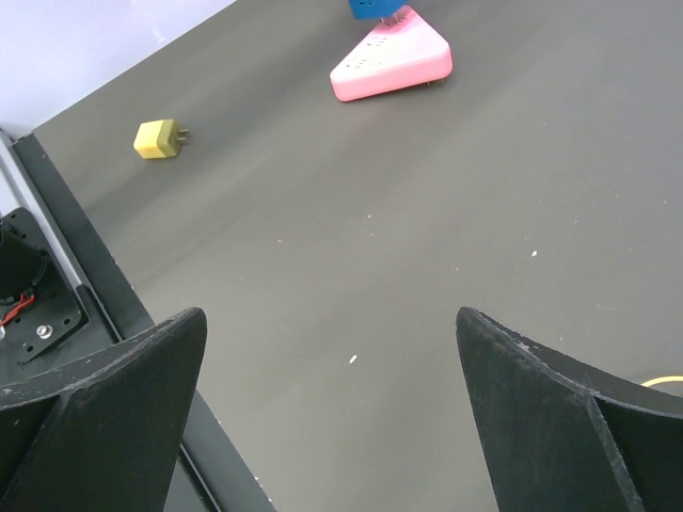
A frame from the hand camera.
Q: Please report the distance between the lens and the yellow charger block at x=160, y=138. Answer in a sentence.
A: I'd say 48.2 centimetres.
Q: How wide does the yellow charger block at x=160, y=138 measure? Tell me briefly.
A: About 5.2 centimetres, judging by the image.
Q: Give the depth of the pink socket block at x=403, y=53 relative to the camera. Answer in a sentence.
A: That's 46.1 centimetres.
